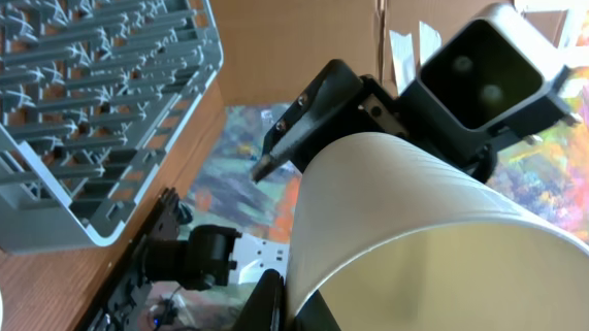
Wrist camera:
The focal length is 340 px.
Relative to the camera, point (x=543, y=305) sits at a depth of 0.10m.
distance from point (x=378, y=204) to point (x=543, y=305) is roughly 0.06m
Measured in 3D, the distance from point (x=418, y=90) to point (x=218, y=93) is 0.80m.
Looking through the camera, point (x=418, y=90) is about 0.18m away.
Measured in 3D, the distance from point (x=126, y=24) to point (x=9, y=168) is 0.33m.
